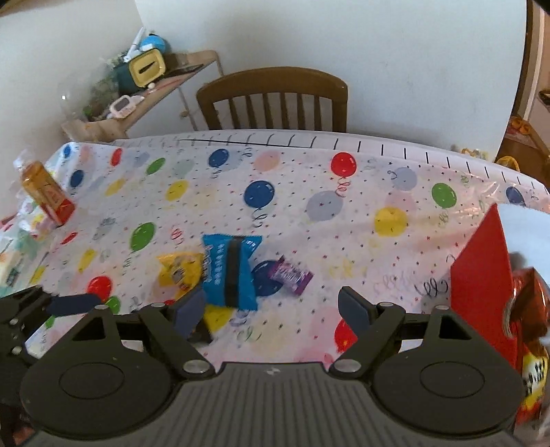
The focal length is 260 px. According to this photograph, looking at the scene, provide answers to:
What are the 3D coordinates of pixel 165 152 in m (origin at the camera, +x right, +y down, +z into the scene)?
(-0.211, -0.152, 0.465)

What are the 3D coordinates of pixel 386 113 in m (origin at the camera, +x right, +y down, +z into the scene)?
(0.466, -0.471, 0.898)

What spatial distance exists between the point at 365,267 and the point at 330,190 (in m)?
0.12

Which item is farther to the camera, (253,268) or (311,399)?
(253,268)

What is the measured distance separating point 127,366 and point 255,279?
219mm

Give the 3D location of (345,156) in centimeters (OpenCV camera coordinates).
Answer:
(10.6, -10.5, 35.1)

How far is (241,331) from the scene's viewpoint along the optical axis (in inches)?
9.20

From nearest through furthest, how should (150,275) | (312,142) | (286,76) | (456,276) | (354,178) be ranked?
(456,276), (150,275), (354,178), (312,142), (286,76)

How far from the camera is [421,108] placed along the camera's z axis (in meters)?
0.82

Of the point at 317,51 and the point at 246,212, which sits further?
the point at 317,51

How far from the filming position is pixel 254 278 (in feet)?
0.88

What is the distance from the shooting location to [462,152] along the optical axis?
2.853 feet

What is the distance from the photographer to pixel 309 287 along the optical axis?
25.1 centimetres

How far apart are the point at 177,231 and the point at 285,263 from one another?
0.16 m

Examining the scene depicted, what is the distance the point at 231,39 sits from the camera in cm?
82.0

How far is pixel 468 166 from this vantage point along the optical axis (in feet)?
1.02

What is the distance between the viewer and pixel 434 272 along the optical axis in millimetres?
230

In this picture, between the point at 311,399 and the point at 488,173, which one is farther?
the point at 488,173

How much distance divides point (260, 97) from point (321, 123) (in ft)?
0.65

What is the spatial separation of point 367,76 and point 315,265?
2.880 ft

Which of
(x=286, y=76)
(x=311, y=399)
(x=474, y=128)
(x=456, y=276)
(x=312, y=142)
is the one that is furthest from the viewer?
(x=474, y=128)

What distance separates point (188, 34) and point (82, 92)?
1.713ft

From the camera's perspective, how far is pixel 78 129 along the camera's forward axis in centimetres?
50.7
